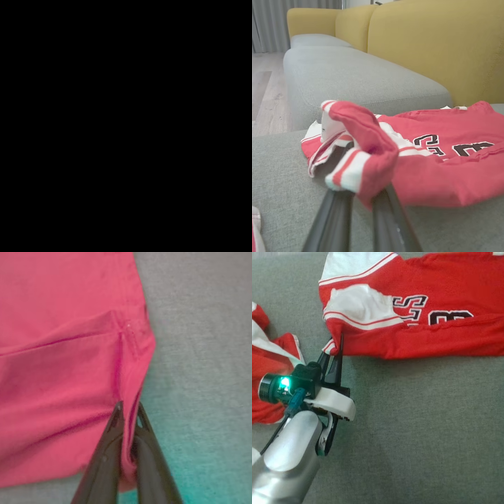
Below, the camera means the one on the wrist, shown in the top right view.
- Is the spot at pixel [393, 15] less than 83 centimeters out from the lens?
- no
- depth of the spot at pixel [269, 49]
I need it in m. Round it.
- 2.79 meters
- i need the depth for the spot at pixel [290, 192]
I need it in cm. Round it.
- 16 centimeters
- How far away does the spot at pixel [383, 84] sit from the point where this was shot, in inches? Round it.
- 23 inches
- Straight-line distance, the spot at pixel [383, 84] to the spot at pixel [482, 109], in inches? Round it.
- 12 inches
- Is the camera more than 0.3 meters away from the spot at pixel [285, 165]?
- no
